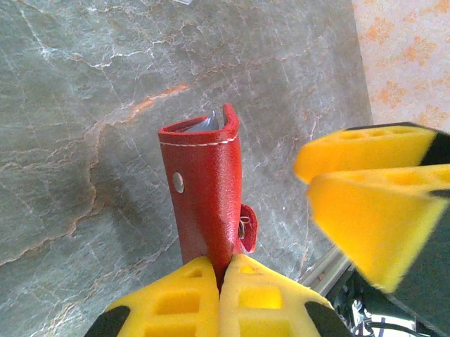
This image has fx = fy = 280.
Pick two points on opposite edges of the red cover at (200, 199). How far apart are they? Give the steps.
Physical size ≈ 2.3 cm
Endpoints: (173, 205), (241, 192)
Size in pixels = √((241 - 173)² + (205 - 192)²) = 69 px
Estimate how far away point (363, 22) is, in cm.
61.6
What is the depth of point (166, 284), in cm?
7.2
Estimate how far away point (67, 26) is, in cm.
14.0
